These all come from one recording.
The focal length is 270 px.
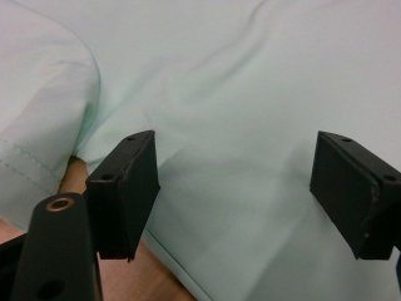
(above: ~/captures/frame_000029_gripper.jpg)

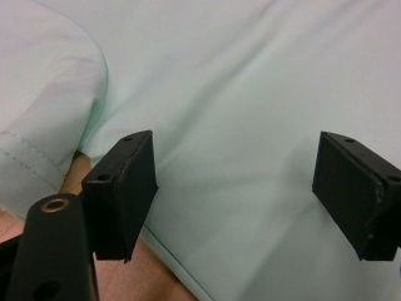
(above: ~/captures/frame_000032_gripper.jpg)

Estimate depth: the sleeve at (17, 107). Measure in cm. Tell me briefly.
Looks like 11.5 cm.
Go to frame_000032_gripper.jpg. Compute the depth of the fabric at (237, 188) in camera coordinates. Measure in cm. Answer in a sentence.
The fabric at (237, 188) sits about 10.6 cm away.
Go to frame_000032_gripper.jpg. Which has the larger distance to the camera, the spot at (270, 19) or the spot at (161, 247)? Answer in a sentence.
That's the spot at (270, 19).
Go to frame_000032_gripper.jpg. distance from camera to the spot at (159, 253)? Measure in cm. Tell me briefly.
Depth: 9.6 cm.
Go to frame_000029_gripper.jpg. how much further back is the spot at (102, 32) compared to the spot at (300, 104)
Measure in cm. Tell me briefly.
Approximately 2.9 cm.
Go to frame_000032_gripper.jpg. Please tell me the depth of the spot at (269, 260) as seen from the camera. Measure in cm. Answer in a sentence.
I'd estimate 9.3 cm.
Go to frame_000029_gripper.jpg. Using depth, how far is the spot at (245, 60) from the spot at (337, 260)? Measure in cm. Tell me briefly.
About 11.8 cm apart.
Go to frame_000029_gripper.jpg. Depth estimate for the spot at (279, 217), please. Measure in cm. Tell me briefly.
Close to 13.1 cm.
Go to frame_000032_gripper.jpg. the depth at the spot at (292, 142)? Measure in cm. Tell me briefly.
About 11.4 cm.
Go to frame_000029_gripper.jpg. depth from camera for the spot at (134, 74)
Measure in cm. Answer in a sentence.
Its depth is about 16.8 cm.
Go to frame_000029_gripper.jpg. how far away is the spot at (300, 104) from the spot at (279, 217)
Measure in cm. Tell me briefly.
Somewhere around 6.6 cm.
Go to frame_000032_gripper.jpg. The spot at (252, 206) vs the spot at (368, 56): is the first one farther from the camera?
nope
